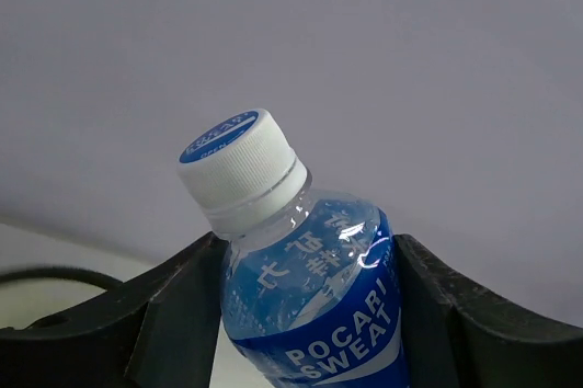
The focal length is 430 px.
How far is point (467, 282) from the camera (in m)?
0.098
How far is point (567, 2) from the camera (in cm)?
43.3
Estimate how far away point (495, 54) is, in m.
0.469
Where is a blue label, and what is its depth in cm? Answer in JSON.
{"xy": [338, 364], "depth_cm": 11.3}
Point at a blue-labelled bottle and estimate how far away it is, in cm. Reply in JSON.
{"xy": [310, 289], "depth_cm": 10.9}
